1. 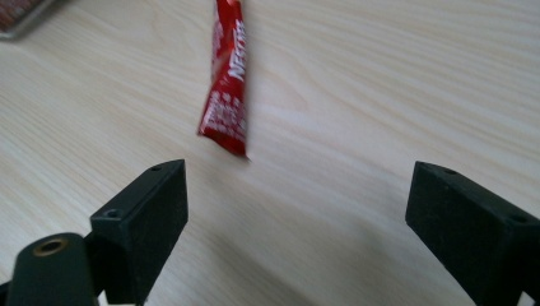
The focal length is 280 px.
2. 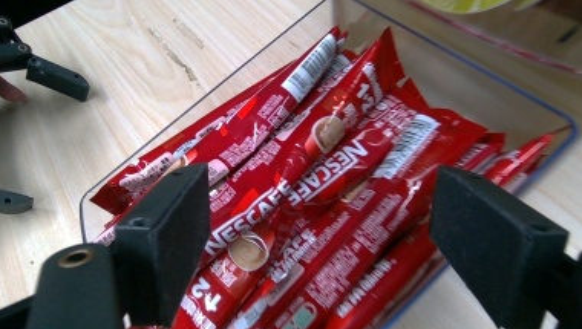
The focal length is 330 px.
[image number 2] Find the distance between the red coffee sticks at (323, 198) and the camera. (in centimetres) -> 13.4 cm
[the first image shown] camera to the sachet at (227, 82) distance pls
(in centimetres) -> 12.8 cm
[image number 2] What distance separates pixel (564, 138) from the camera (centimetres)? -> 11.4 cm
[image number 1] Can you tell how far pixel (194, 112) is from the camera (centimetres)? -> 14.3 cm
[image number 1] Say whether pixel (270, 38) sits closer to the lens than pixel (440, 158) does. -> no
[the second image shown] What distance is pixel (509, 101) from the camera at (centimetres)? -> 12.8 cm
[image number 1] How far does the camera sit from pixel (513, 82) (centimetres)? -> 14.8 cm
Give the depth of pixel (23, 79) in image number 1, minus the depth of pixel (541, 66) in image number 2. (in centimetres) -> 4.4 cm
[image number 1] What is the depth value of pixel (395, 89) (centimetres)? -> 14.7 cm
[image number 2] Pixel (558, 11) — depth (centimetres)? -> 9.7 cm
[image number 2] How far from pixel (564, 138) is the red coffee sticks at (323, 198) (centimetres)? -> 8.6 cm
